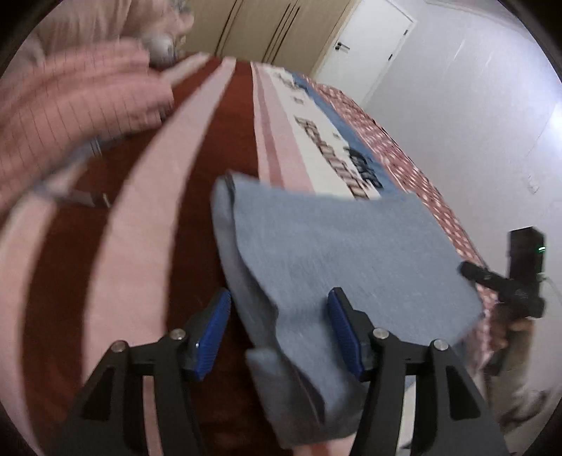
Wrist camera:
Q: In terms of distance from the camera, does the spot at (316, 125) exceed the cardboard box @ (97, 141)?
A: No cardboard box in view, so I can't say.
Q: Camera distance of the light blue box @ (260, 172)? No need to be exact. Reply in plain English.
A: The camera can't see the light blue box from here.
Q: Quick check: how far is the folded grey-blue pants @ (337, 267) from the spot at (105, 241)? No need to be exact. Reply in plain English.
A: approx 18 cm
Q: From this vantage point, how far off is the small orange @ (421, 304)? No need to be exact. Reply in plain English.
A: I can't see the small orange here.
